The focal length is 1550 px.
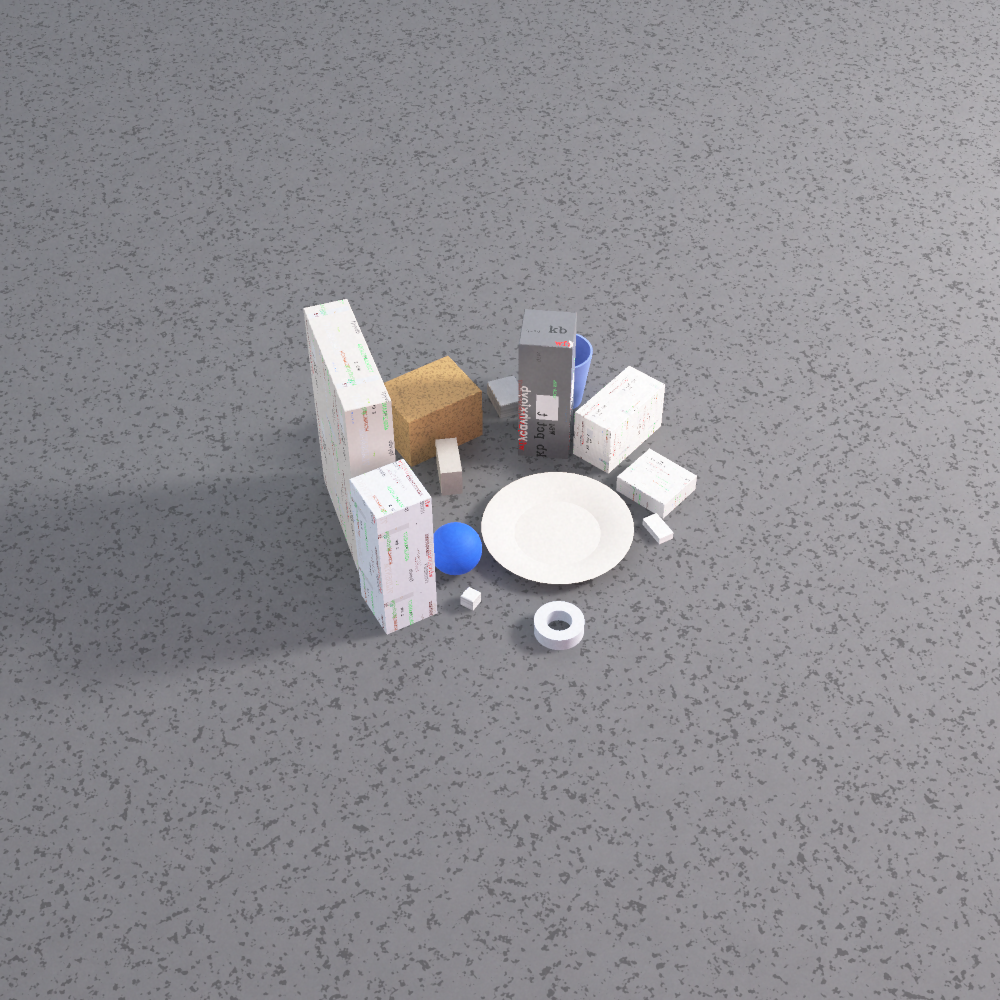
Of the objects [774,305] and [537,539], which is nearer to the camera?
[537,539]

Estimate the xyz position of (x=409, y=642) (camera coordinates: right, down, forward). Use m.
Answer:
(-0.110, 0.173, 1.879)

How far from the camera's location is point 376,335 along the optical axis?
227.7cm

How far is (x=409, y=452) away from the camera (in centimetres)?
207.0

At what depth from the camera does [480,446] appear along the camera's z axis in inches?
83.24

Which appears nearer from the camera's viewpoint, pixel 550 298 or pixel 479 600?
pixel 479 600

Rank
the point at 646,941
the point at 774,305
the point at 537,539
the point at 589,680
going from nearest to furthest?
the point at 646,941 < the point at 589,680 < the point at 537,539 < the point at 774,305

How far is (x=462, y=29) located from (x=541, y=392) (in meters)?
1.15

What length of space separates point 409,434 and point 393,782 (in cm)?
50.5

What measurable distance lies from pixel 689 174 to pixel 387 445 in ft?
3.30

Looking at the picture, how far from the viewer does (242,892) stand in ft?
5.40

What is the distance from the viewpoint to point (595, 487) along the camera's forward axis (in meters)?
2.04

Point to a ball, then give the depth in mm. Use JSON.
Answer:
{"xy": [456, 548], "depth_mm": 1906}

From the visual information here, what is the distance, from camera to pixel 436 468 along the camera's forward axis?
6.841 feet

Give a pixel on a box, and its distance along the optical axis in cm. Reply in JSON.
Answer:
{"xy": [618, 419], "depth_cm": 203.6}

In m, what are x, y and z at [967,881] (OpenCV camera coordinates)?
(0.500, 0.408, 1.652)

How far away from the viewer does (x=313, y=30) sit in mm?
2883

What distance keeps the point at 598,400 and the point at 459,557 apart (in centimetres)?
31.3

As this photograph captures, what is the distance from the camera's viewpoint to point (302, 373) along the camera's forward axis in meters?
2.22
